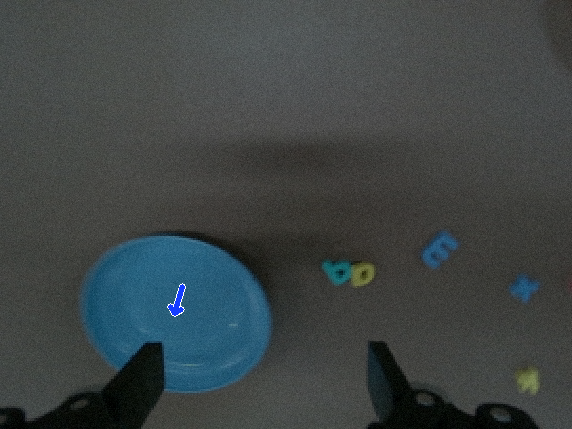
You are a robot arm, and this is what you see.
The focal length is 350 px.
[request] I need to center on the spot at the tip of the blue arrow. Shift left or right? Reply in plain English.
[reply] Left, I think.
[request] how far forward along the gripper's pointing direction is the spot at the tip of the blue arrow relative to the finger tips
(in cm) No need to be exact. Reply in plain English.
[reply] Roughly 22cm.
